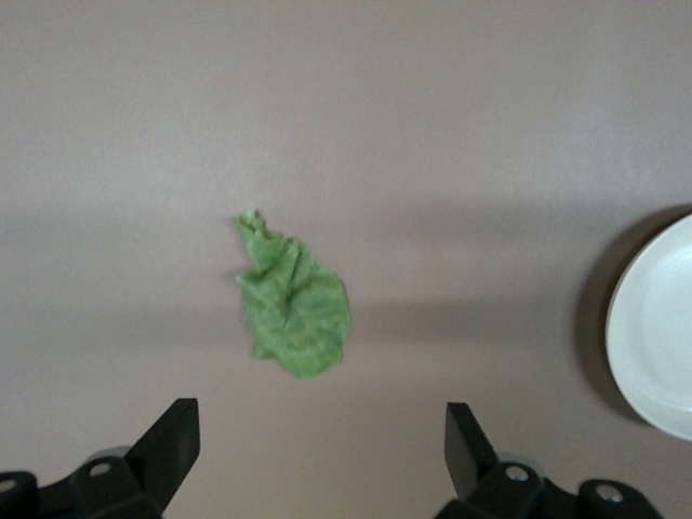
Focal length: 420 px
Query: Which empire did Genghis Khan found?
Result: The Mongol Empire
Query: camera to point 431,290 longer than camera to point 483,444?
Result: Yes.
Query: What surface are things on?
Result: They are on a plain, smooth, greyish-beige surface.
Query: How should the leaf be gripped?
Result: Pinch it gently near its middle so that it doesn't tear.
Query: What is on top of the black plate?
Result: The plate is white, and its visible part is empty.
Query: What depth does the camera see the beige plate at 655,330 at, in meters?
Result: It's roughly 0.342 metres from the lens.
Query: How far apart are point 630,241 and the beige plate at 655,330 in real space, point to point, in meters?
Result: Around 0.076 metres, point to point.
